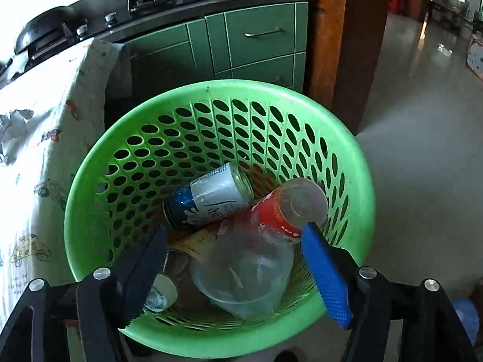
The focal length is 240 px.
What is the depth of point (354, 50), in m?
0.770
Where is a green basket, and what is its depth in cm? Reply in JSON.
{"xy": [188, 130], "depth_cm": 30.4}
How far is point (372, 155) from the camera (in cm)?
112.6
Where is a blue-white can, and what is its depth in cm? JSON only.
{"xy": [223, 191], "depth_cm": 28.6}
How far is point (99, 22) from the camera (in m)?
0.689
